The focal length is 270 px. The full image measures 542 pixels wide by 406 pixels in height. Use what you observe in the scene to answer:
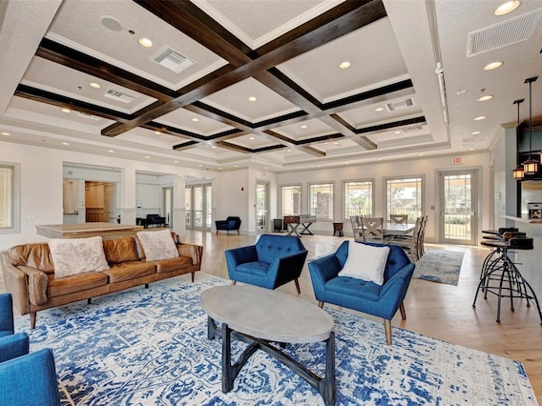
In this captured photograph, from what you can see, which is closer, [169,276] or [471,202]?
[169,276]

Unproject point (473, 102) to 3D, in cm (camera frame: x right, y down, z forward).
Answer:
(313, -156, 428)

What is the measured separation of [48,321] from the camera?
9.44ft

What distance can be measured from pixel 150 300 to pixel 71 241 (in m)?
1.28

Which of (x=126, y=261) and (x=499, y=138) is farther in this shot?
(x=499, y=138)

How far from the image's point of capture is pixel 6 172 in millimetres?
6345

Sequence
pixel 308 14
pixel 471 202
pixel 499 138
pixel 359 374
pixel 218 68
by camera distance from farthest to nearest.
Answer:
pixel 471 202
pixel 499 138
pixel 218 68
pixel 308 14
pixel 359 374

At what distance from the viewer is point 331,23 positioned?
257 cm

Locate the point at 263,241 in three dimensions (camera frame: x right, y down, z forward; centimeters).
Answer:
(-12, 61, 420)

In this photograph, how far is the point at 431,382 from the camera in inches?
78.2

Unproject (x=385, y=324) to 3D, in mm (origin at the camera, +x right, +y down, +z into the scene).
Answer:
(1058, 1135, 2544)

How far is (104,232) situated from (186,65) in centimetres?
367

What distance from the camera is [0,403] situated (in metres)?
1.04

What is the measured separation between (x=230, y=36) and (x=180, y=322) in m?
3.18

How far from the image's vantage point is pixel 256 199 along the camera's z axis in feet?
37.2

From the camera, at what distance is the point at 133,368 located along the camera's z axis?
208 centimetres

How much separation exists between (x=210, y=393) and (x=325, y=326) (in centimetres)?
92

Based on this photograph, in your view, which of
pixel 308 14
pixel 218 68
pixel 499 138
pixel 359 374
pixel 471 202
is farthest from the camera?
pixel 471 202

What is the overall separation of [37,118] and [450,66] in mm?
7220

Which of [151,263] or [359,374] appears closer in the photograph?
[359,374]

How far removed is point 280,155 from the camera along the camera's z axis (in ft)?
33.4

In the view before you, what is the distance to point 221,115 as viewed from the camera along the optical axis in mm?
5264

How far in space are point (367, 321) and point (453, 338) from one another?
2.53 ft
